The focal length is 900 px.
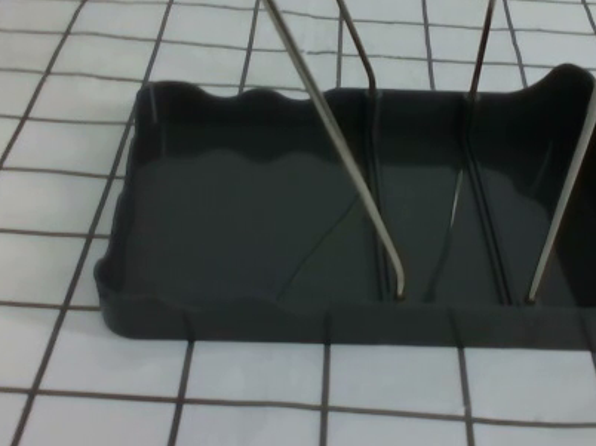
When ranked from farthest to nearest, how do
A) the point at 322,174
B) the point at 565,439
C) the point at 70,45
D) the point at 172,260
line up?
the point at 70,45 → the point at 322,174 → the point at 172,260 → the point at 565,439

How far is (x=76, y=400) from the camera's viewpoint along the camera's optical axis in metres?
0.31

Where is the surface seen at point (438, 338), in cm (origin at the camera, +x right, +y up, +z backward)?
(5.2, -4.3, -33.3)

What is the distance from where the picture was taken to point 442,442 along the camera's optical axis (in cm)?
30.5

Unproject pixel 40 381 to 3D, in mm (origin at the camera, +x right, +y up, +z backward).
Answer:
(-90, -56, -317)

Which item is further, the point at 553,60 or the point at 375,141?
the point at 553,60

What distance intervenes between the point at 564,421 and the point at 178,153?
21.1 centimetres

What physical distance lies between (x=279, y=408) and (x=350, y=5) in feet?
0.97

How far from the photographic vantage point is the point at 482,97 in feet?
1.42

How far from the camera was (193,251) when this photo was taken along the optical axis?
37.4cm

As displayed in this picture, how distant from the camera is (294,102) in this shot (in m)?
0.44

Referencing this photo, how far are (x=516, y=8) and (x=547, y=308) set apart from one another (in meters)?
0.27

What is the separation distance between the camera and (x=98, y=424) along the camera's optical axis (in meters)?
0.30

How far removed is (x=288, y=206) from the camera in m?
0.40

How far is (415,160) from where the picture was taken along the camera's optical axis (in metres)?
0.43

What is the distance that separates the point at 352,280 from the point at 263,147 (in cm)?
9.6

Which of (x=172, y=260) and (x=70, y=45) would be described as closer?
(x=172, y=260)

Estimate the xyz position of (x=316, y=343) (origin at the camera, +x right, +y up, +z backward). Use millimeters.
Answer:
(7, -45, -334)

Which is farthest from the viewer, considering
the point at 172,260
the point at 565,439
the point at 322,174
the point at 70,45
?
the point at 70,45

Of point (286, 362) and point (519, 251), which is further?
point (519, 251)

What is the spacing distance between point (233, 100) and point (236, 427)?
18.5cm

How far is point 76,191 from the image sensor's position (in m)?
0.39

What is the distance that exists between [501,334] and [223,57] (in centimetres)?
23.2
